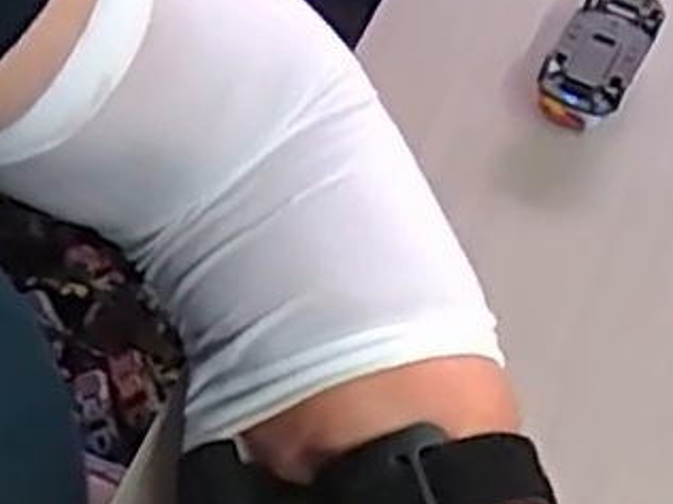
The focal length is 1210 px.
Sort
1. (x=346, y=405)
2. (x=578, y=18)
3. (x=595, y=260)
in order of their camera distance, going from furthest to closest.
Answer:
(x=578, y=18) → (x=595, y=260) → (x=346, y=405)

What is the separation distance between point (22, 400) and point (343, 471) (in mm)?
81

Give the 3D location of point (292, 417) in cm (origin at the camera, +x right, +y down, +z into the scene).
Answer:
(-1.1, 4.3, 31.5)

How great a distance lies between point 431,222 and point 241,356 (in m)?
0.064

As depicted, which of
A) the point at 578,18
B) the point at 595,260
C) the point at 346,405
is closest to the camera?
the point at 346,405

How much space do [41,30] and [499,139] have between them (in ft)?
0.693

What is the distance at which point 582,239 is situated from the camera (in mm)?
405

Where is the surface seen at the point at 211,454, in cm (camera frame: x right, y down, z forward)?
(-3.4, 5.4, 32.5)

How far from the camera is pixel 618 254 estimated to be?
402mm

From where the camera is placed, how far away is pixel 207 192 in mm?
325

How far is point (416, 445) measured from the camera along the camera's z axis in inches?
11.48

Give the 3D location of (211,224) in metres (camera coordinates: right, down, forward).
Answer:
(-0.034, -0.008, 0.331)

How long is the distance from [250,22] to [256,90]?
0.81 inches

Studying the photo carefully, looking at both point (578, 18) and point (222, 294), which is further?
point (578, 18)

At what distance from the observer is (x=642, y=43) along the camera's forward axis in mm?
435

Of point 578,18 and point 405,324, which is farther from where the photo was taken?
point 578,18

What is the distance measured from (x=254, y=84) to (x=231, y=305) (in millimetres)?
60

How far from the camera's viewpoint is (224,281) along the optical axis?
329 millimetres

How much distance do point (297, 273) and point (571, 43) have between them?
173 mm

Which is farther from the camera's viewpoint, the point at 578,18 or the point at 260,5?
the point at 578,18

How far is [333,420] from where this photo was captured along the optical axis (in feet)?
1.001

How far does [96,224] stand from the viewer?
344 millimetres

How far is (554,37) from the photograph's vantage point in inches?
17.60
